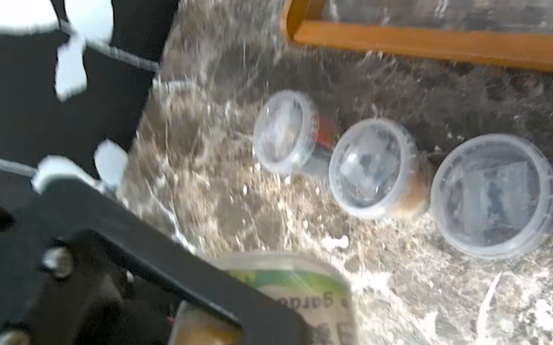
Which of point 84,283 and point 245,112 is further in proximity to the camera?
point 245,112

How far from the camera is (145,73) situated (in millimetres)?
775

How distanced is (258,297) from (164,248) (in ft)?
0.094

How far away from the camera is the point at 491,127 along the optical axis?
0.309m

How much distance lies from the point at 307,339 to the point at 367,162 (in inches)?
8.78

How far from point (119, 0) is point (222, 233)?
42.4 cm

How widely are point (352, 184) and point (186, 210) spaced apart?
1.054 ft

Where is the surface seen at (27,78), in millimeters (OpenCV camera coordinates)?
(-373, -127, 677)

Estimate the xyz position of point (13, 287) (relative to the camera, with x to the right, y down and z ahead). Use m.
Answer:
(-0.061, 0.025, 0.100)

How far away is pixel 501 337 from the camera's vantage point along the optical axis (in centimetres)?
26.9

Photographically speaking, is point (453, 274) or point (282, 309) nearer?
point (282, 309)

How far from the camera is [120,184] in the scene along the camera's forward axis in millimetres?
744

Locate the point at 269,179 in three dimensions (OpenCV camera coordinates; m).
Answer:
(-0.007, 0.009, 0.474)

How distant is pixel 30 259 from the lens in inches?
4.11

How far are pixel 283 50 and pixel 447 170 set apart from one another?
29.4 centimetres

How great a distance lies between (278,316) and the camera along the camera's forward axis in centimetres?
10.4

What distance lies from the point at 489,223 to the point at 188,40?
547mm

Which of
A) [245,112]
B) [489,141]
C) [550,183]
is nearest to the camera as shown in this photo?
[550,183]

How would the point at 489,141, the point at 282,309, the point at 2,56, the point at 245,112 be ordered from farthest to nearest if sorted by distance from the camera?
1. the point at 2,56
2. the point at 245,112
3. the point at 489,141
4. the point at 282,309

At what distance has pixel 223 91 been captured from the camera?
22.74 inches

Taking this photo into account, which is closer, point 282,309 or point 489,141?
point 282,309

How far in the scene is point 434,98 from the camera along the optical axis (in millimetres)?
350

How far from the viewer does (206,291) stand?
0.353 feet
